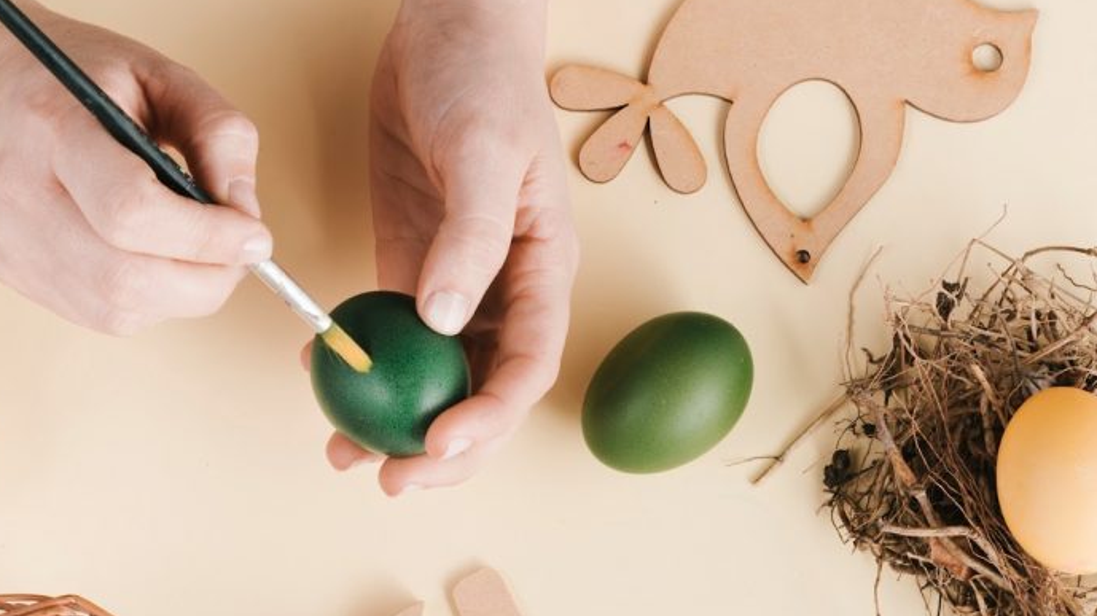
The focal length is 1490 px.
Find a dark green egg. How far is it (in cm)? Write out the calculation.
Position in the image: (392, 374)
Opposite edges: (384, 293), (395, 456)
Apparent size = sqrt((395 - 384)**2 + (456 - 293)**2) = 163 px
Physical size ~ 4.7 cm
Depth = focal length * physical size / apparent size = 1490 * 4.7 / 163 = 43.0 cm
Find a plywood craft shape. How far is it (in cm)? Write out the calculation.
Position in the image: (793, 43)
Opposite edges: (564, 109), (1034, 15)
Apparent size = sqrt((1034 - 564)**2 + (109 - 15)**2) = 479 px
Physical size ~ 17.0 cm
Depth = focal length * physical size / apparent size = 1490 * 17.0 / 479 = 52.9 cm
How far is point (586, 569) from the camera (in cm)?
51.9
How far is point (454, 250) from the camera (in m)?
0.417
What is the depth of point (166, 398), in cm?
51.2
